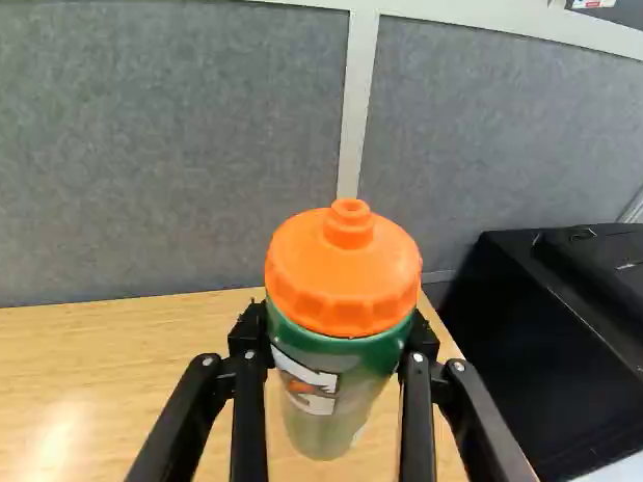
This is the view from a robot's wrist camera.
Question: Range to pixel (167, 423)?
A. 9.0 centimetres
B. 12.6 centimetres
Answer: A

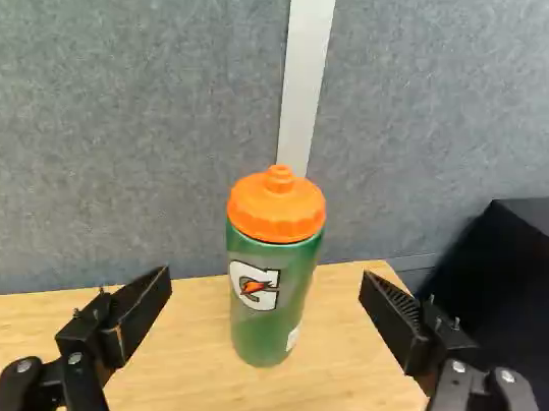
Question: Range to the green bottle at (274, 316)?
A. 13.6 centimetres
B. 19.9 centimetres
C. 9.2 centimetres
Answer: B

